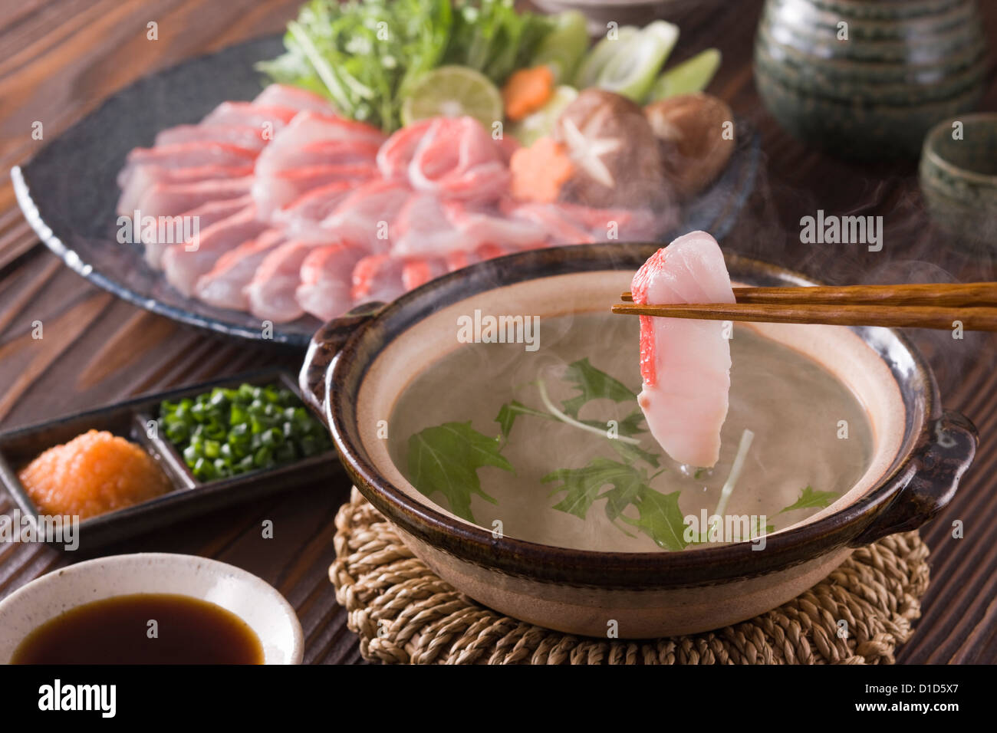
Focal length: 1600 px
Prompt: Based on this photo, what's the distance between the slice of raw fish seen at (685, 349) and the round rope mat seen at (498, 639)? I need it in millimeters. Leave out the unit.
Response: 102

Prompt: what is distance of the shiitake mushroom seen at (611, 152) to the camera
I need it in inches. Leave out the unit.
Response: 27.1

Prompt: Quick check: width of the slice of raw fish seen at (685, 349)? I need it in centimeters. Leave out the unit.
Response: 2.6

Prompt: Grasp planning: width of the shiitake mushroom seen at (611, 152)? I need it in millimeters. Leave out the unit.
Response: 56

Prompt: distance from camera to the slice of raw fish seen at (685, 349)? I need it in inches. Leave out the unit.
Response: 18.4

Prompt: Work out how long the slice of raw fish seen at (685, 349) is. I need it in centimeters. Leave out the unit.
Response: 6.6

